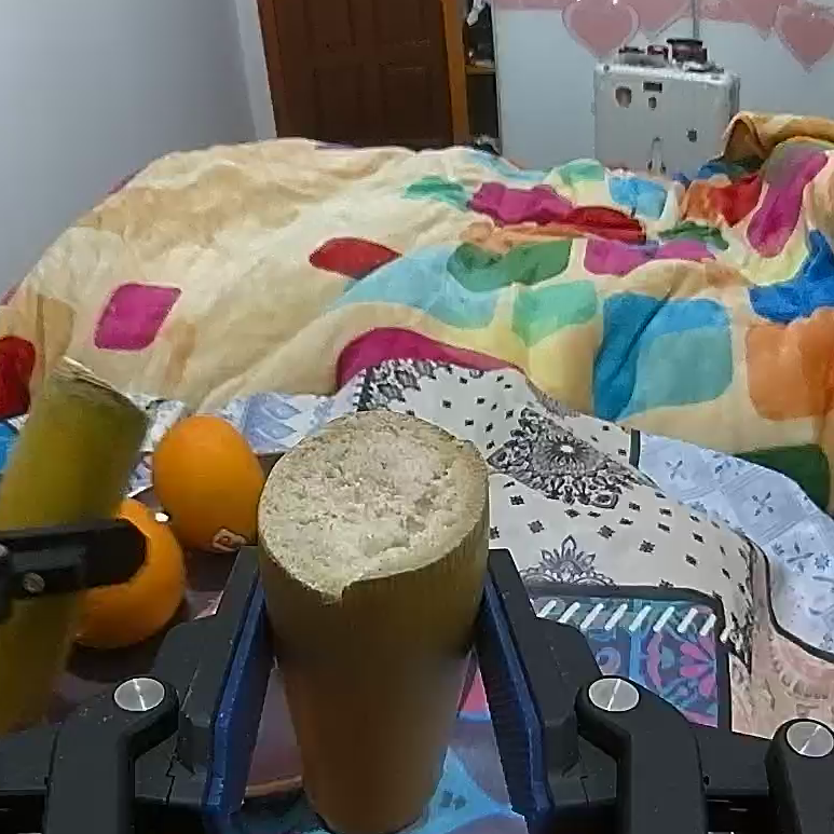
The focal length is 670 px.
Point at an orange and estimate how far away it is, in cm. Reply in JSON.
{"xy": [210, 478], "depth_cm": 27.8}
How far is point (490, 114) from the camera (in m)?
1.923
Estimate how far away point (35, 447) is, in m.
0.170
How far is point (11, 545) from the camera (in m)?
0.146
